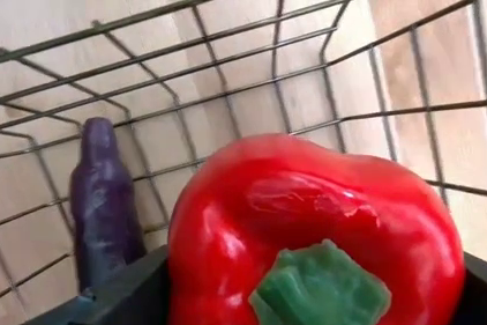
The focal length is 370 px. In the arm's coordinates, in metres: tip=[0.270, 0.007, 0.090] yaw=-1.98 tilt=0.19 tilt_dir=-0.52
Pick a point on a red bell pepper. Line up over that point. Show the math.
Red bell pepper: at (314, 241)
Going straight down, the gripper lands at: (305, 271)
Gap right in the picture: about -0.002 m
Gap up in the picture: about 0.017 m
Picture right, in the arm's axes = (cos(yaw), sin(yaw)) = (cos(-1.98), sin(-1.98)) = (-0.398, -0.917)
Picture up, in the arm's axes = (-sin(yaw), cos(yaw)) = (0.917, -0.398)
Move = gap right * picture right + gap up * picture up = -0.002 * (-0.398, -0.917) + 0.017 * (0.917, -0.398) = (0.016, -0.005) m
New position = tip + move = (0.270, 0.007) + (0.016, -0.005) = (0.286, 0.002) m
Distance to move = sqrt(0.016^2 + (-0.005)^2) = 0.017 m
Lined up before the move (within 0.02 m)? 0.017 < 0.02, so yes
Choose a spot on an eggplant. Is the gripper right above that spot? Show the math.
Eggplant: at (110, 242)
Going straight down, the gripper lands at: (305, 271)
Gap right in the picture: about -0.081 m
Gap up in the picture: about -0.007 m, ignoring height (the point only appears above the landing spot because of the viewpoint)
Picture right, in the arm's axes = (cos(yaw), sin(yaw)) = (cos(-1.98), sin(-1.98)) = (-0.398, -0.917)
Picture up, in the arm's axes = (-sin(yaw), cos(yaw)) = (0.917, -0.398)
Move = gap right * picture right + gap up * picture up = -0.081 * (-0.398, -0.917) + (-0.007) * (0.917, -0.398) = (0.026, 0.077) m
New position = tip + move = (0.270, 0.007) + (0.026, 0.077) = (0.296, 0.084) m
Distance to move = sqrt(0.026^2 + 0.077^2) = 0.081 m
Lined up (within 0.02 m)? 0.081 >= 0.02, so no
